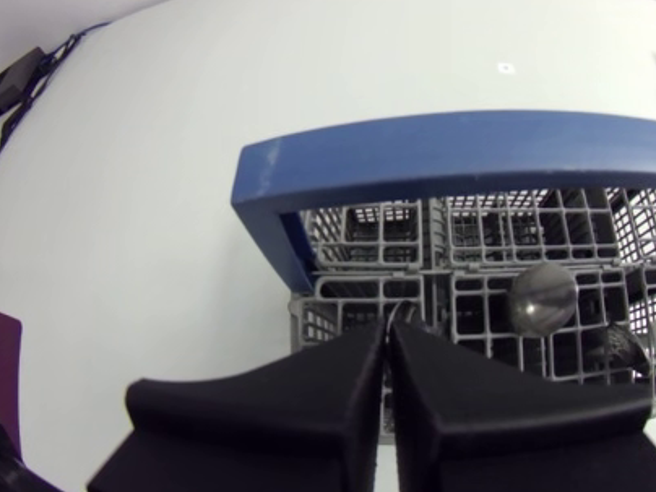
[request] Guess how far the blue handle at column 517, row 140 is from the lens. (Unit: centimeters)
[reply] 6.2 centimeters
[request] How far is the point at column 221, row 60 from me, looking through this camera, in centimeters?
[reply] 41.2 centimeters
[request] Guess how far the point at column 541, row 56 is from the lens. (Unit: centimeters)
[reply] 32.7 centimeters
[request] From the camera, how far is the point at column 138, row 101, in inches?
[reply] 16.6 inches
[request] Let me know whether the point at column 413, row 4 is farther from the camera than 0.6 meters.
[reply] no
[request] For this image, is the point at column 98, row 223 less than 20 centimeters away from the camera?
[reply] no
